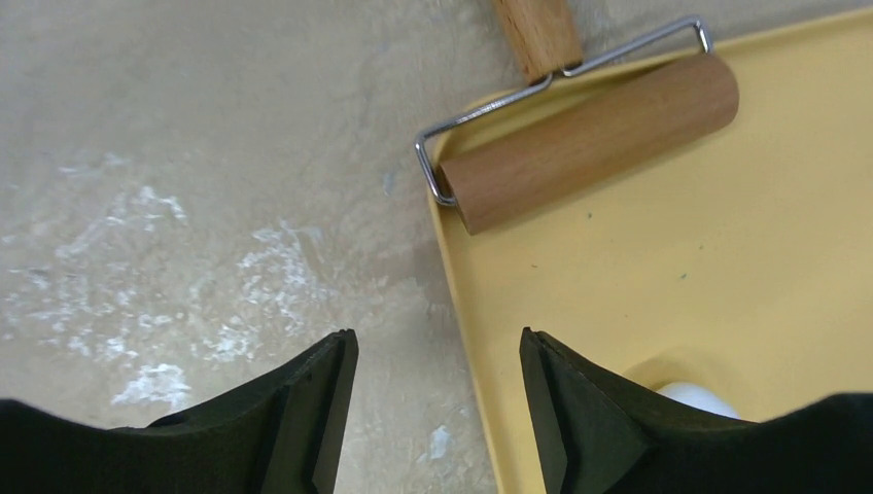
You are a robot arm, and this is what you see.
- Would turning the camera to the right make the wooden rolling pin near (671,107) drift toward the edge of the frame?
- no
- As the wrist camera sees it, which direction, left or right, brings the gripper toward contact with the wooden rolling pin near (671,107)?
- right
